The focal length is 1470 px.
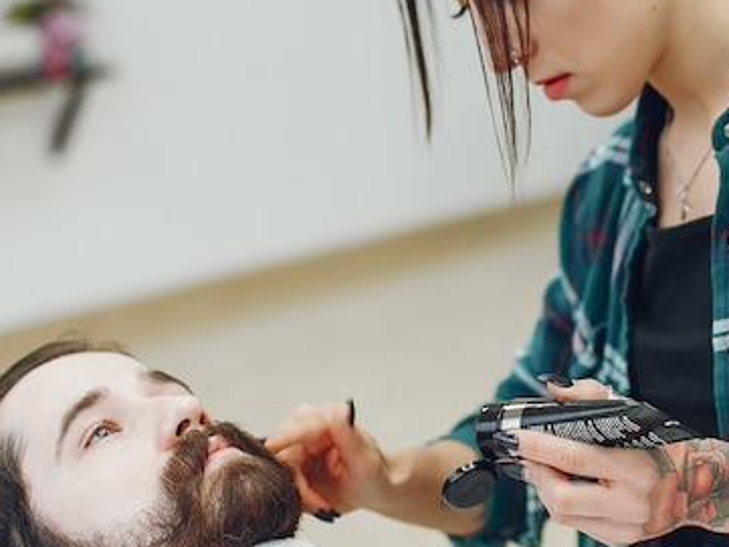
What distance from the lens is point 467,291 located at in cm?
549

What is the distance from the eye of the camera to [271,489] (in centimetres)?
153

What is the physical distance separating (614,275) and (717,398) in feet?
0.75

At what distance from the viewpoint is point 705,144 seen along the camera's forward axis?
1.57 meters

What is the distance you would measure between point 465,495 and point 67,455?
1.56 feet

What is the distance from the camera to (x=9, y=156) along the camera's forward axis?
5128mm

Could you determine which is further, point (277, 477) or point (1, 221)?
point (1, 221)

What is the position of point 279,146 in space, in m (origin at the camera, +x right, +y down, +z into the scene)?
(-0.33, -0.49, 5.70)

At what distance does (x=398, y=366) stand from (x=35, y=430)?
315 cm

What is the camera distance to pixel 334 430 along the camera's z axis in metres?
1.66

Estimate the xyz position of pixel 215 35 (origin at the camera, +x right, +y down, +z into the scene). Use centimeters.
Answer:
(-55, -88, 546)

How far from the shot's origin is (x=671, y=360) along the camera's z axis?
5.14ft

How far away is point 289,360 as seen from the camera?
4897 mm

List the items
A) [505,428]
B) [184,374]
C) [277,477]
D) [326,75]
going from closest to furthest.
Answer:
1. [505,428]
2. [277,477]
3. [184,374]
4. [326,75]

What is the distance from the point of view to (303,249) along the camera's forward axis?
19.2 ft

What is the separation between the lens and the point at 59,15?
5.00 meters

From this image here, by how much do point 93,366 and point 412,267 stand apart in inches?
166

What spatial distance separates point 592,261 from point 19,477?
0.68m

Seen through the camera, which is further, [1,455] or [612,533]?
[1,455]

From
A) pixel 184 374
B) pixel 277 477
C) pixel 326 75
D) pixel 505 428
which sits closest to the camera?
pixel 505 428

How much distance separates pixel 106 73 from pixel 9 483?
373cm

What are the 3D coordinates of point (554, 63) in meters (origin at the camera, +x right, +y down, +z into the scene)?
(0.19, -0.21, 1.48)

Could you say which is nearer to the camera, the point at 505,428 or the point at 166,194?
the point at 505,428
